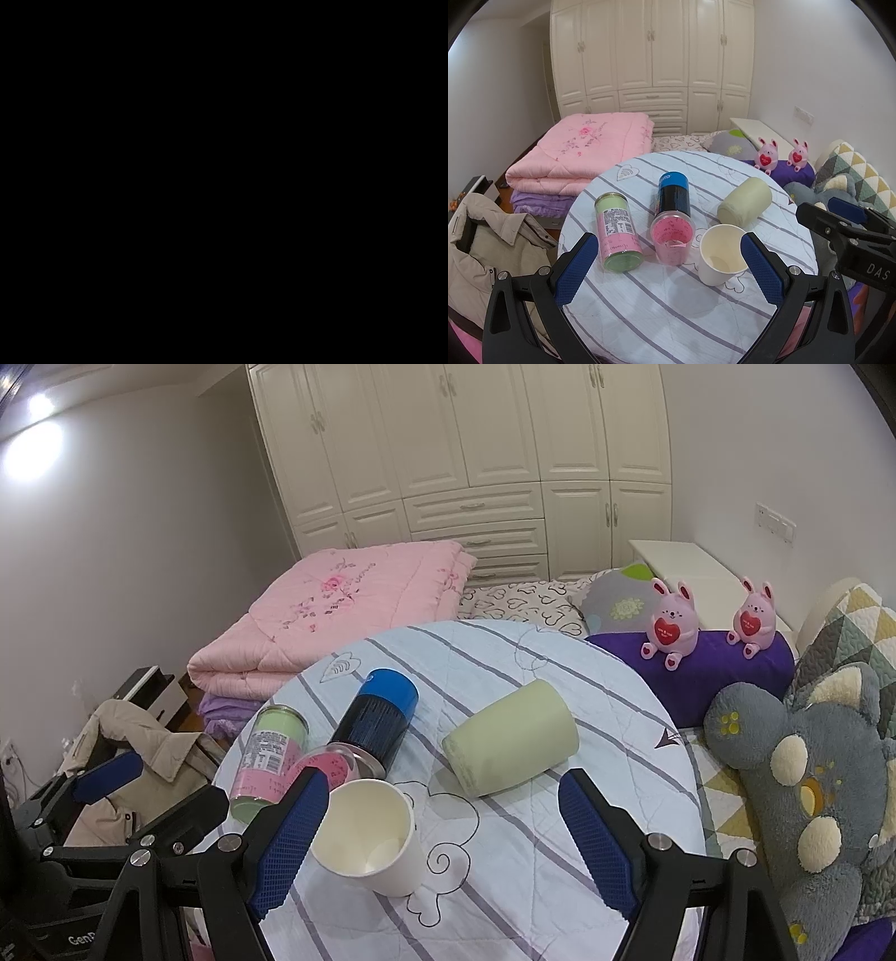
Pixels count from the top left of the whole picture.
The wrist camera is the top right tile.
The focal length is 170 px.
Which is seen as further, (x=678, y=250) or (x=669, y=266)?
(x=669, y=266)

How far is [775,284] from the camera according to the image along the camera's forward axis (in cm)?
6.1

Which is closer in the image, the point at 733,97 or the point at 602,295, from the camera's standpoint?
the point at 602,295

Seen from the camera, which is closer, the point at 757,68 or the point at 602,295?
the point at 602,295

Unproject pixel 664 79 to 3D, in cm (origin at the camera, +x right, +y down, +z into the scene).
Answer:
(-4.7, -114.7, 164.0)

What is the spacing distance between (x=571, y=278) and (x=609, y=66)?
2.028m

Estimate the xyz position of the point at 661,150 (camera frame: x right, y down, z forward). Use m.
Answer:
(-0.055, -0.283, 1.437)

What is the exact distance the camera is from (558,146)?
0.957 meters

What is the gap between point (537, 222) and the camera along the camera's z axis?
0.498 metres

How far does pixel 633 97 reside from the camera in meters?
1.745

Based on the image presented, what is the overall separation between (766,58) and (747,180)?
72.10 inches

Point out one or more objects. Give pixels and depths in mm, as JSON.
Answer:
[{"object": "pink-and-green jar", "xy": [617, 231], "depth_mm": 240}, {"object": "folded pink quilt", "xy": [580, 151], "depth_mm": 893}, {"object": "white paper cup", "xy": [721, 254], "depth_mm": 254}, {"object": "round striped table", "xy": [672, 302], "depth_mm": 209}, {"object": "pale green cup", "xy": [745, 205], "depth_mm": 285}, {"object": "blue-capped dark can", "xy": [674, 195], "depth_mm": 307}]

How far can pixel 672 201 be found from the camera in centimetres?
29.5

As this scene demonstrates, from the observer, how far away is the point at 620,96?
1.724 metres

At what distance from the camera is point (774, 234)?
0.966 feet

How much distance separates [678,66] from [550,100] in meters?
2.704

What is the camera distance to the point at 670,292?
0.223 meters

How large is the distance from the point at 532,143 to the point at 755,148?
3271mm
